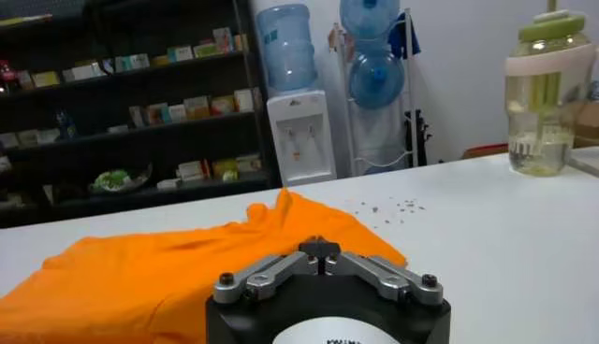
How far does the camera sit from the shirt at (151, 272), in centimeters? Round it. 41 centimeters.
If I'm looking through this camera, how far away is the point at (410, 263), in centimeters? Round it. 35 centimeters.
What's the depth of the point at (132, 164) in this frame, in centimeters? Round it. 203 centimeters.
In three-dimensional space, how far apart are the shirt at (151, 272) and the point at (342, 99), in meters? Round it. 1.59 meters.
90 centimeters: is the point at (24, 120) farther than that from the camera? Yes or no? Yes.
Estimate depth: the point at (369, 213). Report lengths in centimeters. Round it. 48 centimeters.
